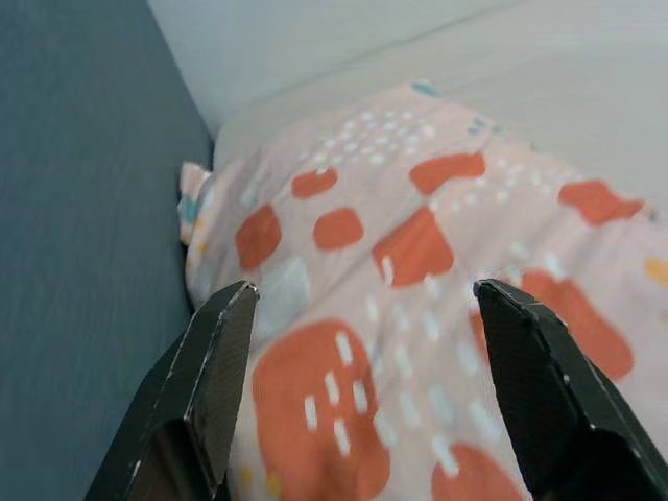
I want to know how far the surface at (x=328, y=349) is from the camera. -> 22.9 cm
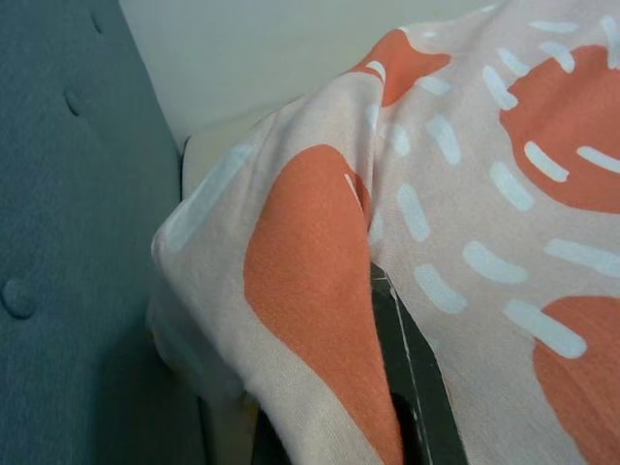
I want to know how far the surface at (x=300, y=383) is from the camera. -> 6.5 cm
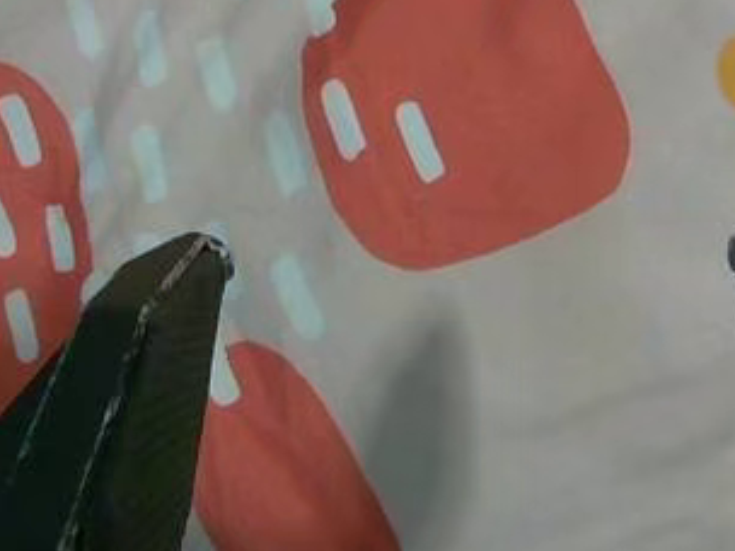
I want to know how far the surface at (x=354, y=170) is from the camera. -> 20.6 cm
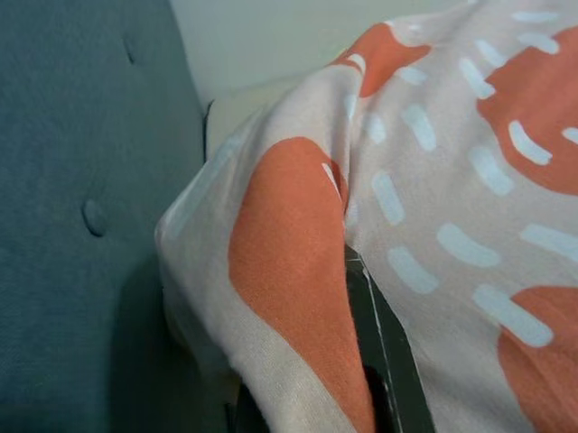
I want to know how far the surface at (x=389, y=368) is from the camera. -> 6.7 cm
